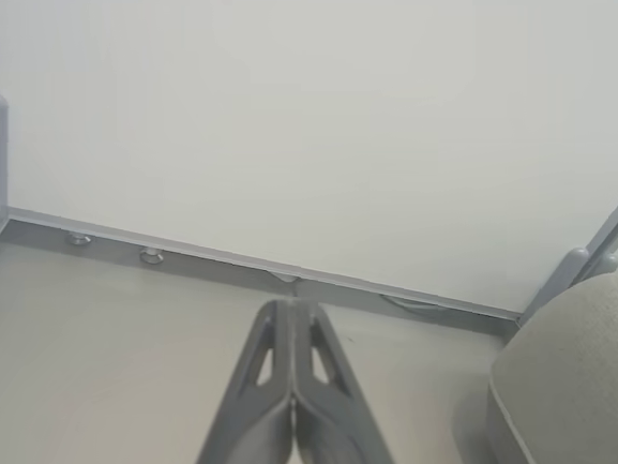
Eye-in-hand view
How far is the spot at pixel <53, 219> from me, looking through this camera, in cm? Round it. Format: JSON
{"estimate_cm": 73}
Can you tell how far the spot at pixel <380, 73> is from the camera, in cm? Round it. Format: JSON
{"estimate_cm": 67}
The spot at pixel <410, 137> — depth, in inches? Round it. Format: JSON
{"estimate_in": 29}
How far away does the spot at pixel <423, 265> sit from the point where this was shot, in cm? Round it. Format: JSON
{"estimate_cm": 90}
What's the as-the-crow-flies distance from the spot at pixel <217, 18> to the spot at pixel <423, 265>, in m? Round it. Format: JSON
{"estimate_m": 0.52}
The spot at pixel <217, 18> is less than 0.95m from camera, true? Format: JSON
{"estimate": true}
